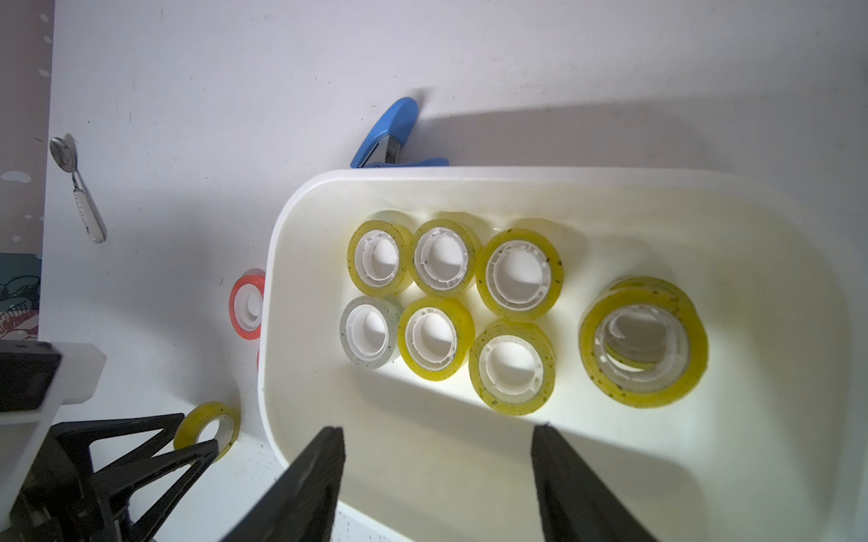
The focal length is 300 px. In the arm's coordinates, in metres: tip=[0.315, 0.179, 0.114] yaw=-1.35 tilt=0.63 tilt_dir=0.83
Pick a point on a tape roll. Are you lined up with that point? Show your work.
Tape roll: at (511, 352)
Spot straight below the gripper: (498, 364)
Error right in the image ≈ 0.006 m
Error up in the image ≈ 0.006 m
Image right, in the arm's axes = (cos(yaw), sin(yaw)) = (cos(-1.35), sin(-1.35)) = (0.219, -0.976)
Image up, in the arm's axes = (-sin(yaw), cos(yaw)) = (0.976, 0.219)
Move = error right · image right + error up · image up = 0.006 · (0.219, -0.976) + 0.006 · (0.976, 0.219) = (0.007, -0.005) m
Target = tip + move = (0.315, 0.179) + (0.007, -0.005) = (0.322, 0.174) m
Distance to move = √(0.007² + (-0.005)²) = 0.009 m
Lined up (within 0.02 m)? 0.009 < 0.02, so yes
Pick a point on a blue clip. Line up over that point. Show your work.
Blue clip: at (387, 138)
Spot straight below the gripper: (498, 364)
Error right in the image ≈ -0.071 m
Error up in the image ≈ 0.137 m
Image right, in the arm's axes = (cos(yaw), sin(yaw)) = (cos(-1.35), sin(-1.35)) = (0.219, -0.976)
Image up, in the arm's axes = (-sin(yaw), cos(yaw)) = (0.976, 0.219)
Move = error right · image right + error up · image up = -0.071 · (0.219, -0.976) + 0.137 · (0.976, 0.219) = (0.118, 0.099) m
Target = tip + move = (0.315, 0.179) + (0.118, 0.099) = (0.433, 0.278) m
Distance to move = √(0.118² + 0.099²) = 0.154 m
Lined up already (within 0.02 m)? 0.154 ≥ 0.02, so no
